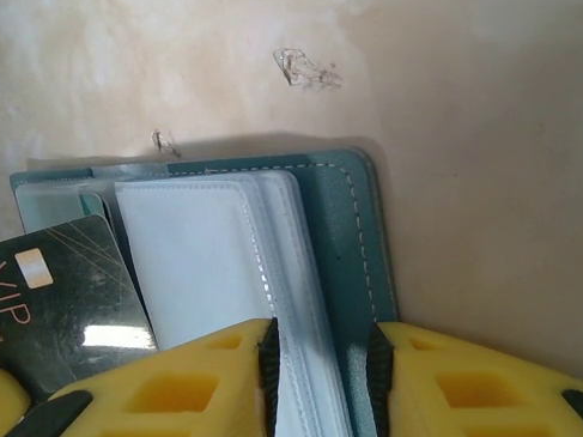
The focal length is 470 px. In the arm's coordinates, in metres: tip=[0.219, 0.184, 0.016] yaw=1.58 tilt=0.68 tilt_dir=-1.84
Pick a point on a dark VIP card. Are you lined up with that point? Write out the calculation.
Dark VIP card: at (50, 293)
Spot straight below the gripper: (330, 340)
Error right in the image ≈ -0.086 m
Error up in the image ≈ -0.012 m (measured in the arm's xy plane; from this camera angle, the point appears above the landing spot)
Image right, in the arm's axes = (cos(yaw), sin(yaw)) = (cos(1.58), sin(1.58)) = (-0.009, 1.000)
Image up, in the arm's axes = (-sin(yaw), cos(yaw)) = (-1.000, -0.009)
Move = error right × image right + error up × image up = -0.086 × (-0.009, 1.000) + (-0.012) × (-1.000, -0.009) = (0.013, -0.086) m
Target = tip + move = (0.219, 0.184) + (0.013, -0.086) = (0.232, 0.098) m
Distance to move = √(0.013² + (-0.086)²) = 0.087 m
Lined up (within 0.02 m)? 0.087 ≥ 0.02, so no
